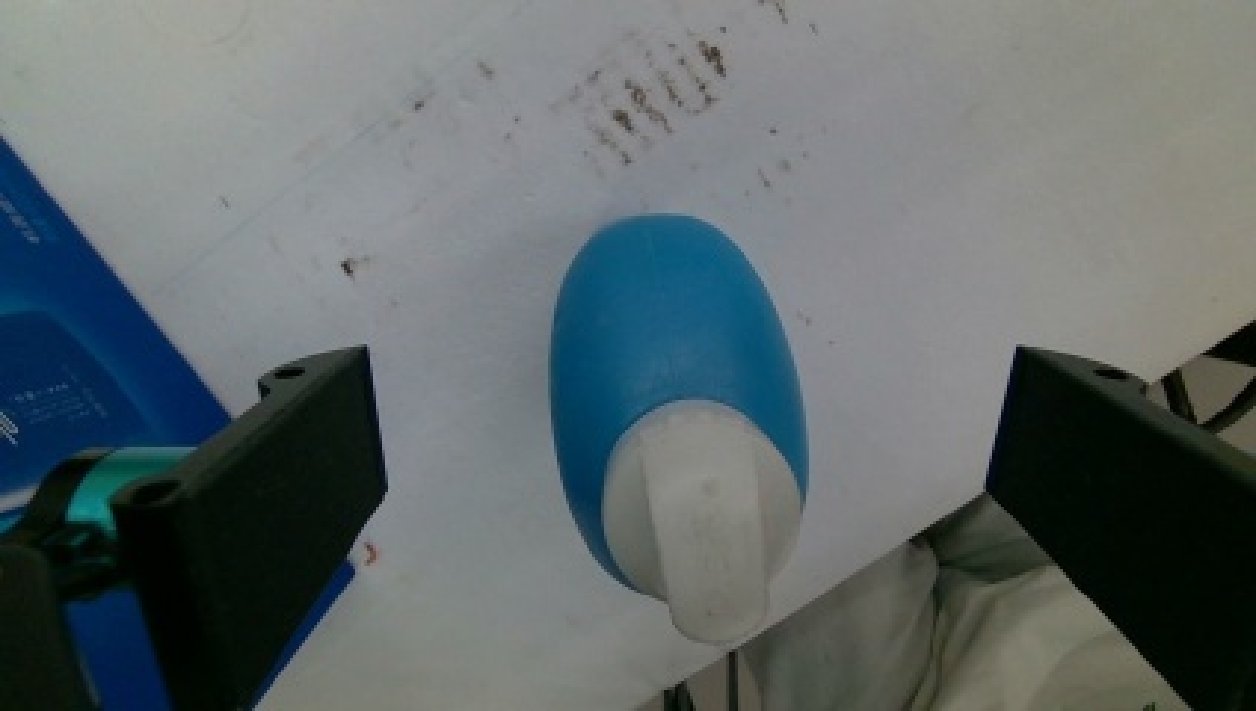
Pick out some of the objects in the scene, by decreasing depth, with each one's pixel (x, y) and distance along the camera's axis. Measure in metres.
1. beige fabric: [970, 614], 0.441 m
2. blue box: [84, 365], 0.235 m
3. blue white spray bottle: [679, 425], 0.105 m

